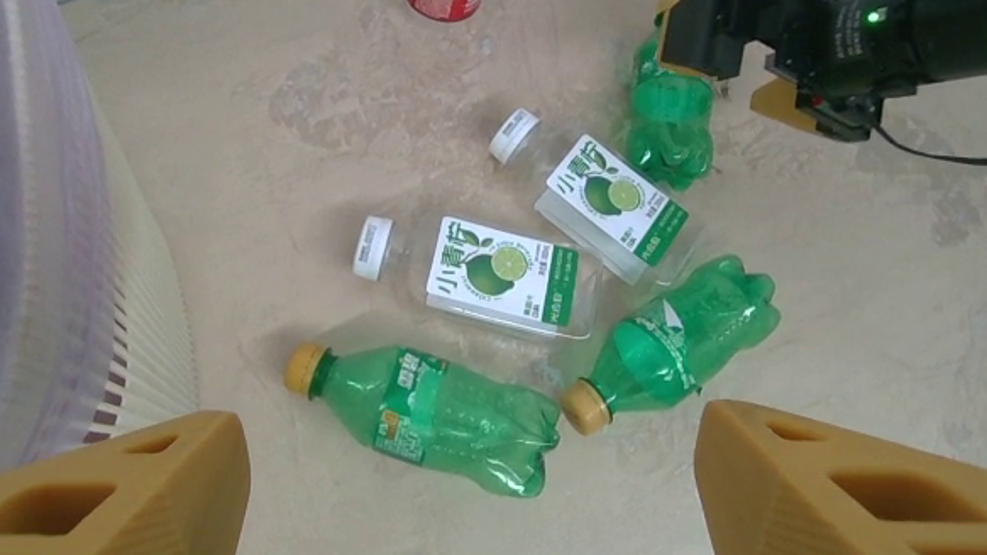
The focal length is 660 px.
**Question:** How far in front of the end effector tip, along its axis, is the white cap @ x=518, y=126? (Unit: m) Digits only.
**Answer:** 0.367

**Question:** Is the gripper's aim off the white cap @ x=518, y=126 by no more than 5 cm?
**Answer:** No

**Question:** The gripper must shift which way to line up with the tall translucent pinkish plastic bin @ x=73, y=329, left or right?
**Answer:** left

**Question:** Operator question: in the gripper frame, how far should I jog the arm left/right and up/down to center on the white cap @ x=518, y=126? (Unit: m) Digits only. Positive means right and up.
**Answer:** 0.037, -0.088

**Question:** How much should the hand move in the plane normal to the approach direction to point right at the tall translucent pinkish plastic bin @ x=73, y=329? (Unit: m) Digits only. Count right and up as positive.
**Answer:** -0.091, -0.023

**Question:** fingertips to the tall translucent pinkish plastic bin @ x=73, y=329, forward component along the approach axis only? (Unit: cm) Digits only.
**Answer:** 5.2

